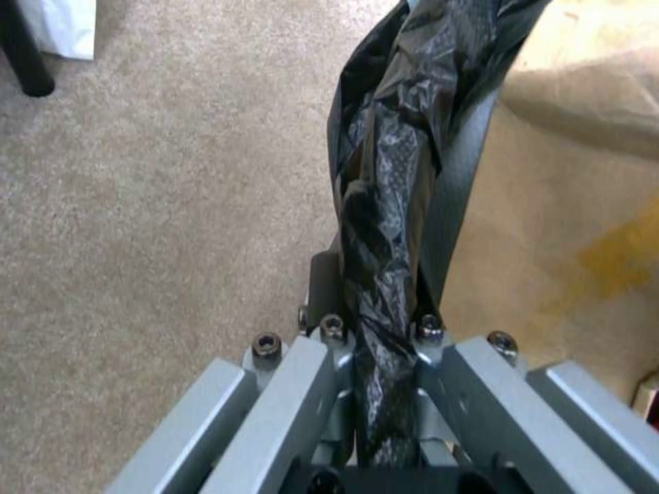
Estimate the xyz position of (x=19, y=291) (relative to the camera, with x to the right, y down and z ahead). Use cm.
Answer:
(-25.6, 2.8, 27.4)

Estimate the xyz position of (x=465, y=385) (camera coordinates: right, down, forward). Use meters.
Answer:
(0.034, 0.026, 0.083)

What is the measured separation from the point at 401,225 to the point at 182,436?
6.9cm

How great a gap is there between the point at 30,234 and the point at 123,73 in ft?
0.518

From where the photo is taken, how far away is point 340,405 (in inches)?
3.83

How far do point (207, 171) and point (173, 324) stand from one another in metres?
0.127

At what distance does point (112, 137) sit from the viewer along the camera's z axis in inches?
13.35

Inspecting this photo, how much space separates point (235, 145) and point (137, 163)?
0.325 feet

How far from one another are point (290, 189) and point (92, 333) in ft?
0.697

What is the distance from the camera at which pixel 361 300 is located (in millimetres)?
102

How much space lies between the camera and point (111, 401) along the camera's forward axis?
269mm

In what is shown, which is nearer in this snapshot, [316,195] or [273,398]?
[273,398]

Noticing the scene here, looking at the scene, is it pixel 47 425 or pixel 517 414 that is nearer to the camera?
pixel 517 414

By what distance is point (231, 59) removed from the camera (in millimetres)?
415

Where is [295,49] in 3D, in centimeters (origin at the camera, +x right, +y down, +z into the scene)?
(-4.6, -19.9, 45.2)

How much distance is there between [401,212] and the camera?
0.328ft

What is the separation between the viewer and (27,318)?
0.270 m

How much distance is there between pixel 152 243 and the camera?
0.317 meters

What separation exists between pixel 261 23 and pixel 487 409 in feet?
1.534

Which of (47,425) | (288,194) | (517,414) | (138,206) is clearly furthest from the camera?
(288,194)

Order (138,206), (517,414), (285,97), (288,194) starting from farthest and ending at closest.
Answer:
(285,97), (288,194), (138,206), (517,414)

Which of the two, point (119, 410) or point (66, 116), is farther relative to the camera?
point (66, 116)

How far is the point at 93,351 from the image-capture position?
0.276 meters
